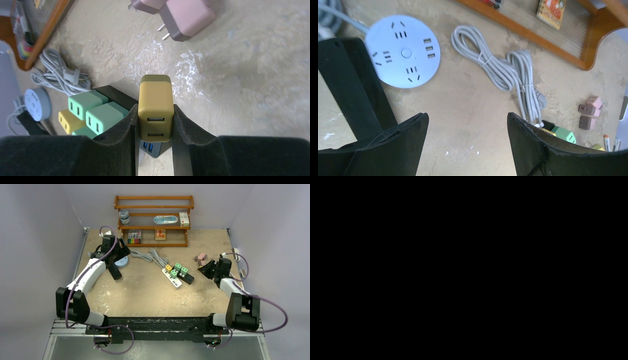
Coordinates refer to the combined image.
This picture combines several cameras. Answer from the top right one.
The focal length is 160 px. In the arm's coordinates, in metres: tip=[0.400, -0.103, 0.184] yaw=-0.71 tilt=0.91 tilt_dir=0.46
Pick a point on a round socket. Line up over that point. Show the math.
Round socket: pixel (402, 55)
Where the gripper would land: (431, 101)
Gap right in the image ≈ -0.052 m
Gap up in the image ≈ 0.074 m
Image right, in the arm's axes = (cos(yaw), sin(yaw)) = (cos(-0.71), sin(-0.71)) = (0.758, -0.652)
Image up, in the arm's axes = (-sin(yaw), cos(yaw)) = (0.652, 0.758)
Move = gap right · image right + gap up · image up = -0.052 · (0.758, -0.652) + 0.074 · (0.652, 0.758) = (0.009, 0.090) m
Goal = tip + move = (0.400, -0.103) + (0.009, 0.090) = (0.409, -0.013) m
Length of the move = √(0.009² + 0.090²) = 0.090 m
Lined up to begin with (within 0.02 m)? 0.090 ≥ 0.02, so no
